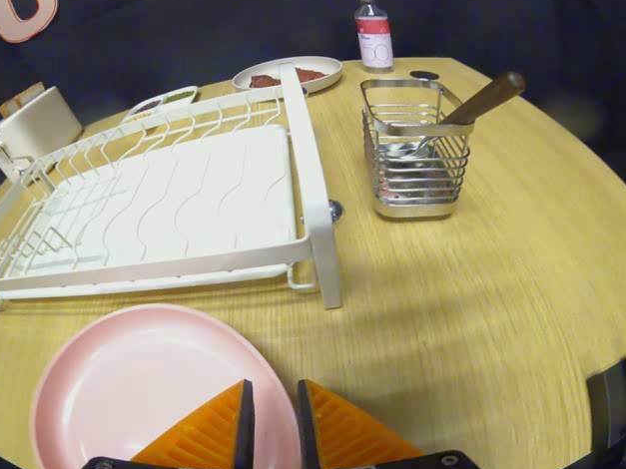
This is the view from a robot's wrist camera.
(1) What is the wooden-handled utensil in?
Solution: It is in the silver metal wire basket.
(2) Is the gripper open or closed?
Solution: The gripper looks nearly closed, with only a narrow gap between its orange fingers.
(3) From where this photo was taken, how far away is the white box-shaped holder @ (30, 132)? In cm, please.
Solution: about 39.8 cm
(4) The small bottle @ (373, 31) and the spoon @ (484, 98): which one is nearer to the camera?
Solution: the spoon
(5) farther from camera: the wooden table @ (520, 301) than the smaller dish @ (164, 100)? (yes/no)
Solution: no
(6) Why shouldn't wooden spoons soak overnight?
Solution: Long soaking can make the wood swell, warp or crack.
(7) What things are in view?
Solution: There is a white dish rack, a pink plate, a metal wire basket holding a utensil, a bottle, some dishes at the back and a white container on a wooden table.
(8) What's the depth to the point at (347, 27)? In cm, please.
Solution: about 56.3 cm
